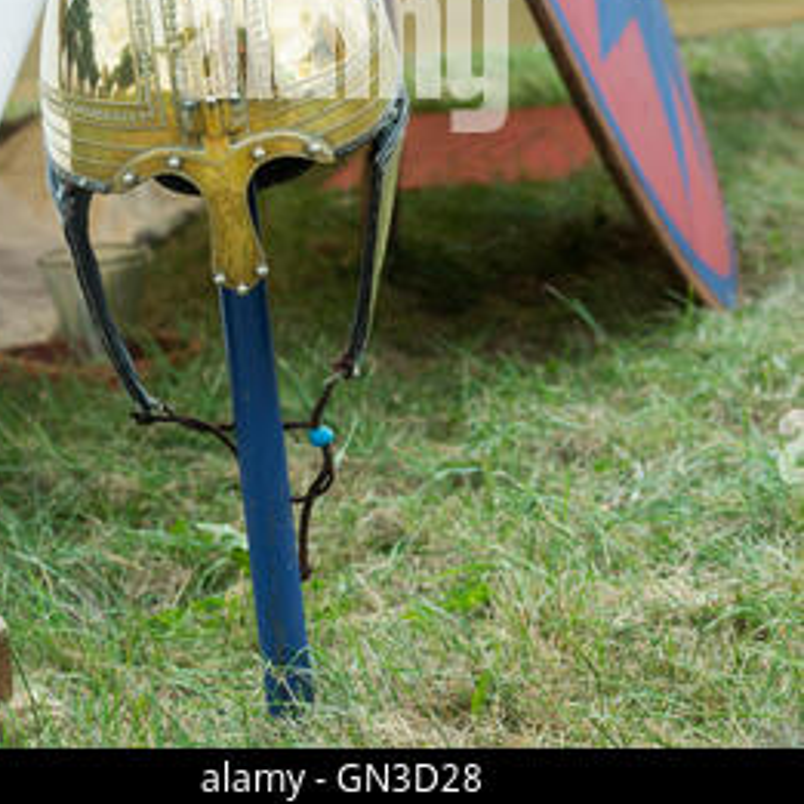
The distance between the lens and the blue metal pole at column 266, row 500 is 153 cm.
